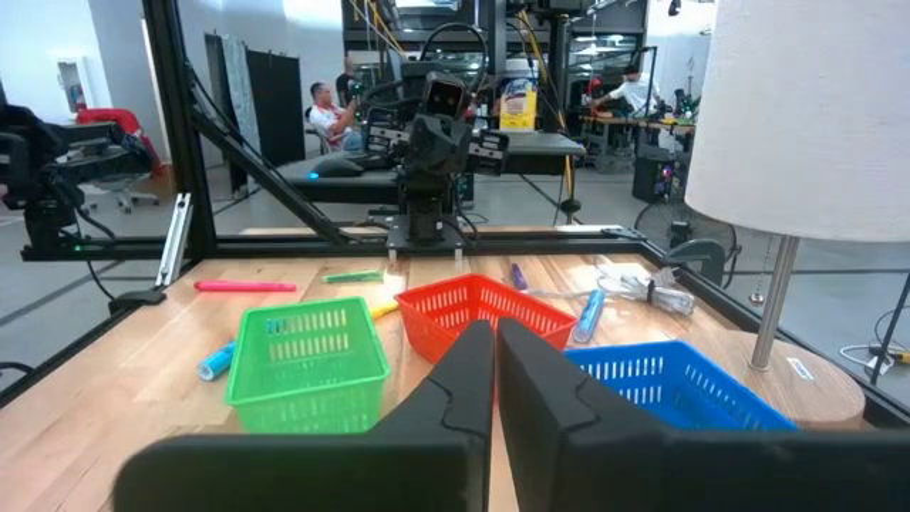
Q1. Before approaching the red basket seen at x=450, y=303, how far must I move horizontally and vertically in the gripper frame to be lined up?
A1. 0.5 in left / 6.6 in down

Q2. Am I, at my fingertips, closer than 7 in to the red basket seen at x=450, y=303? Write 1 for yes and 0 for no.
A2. 0

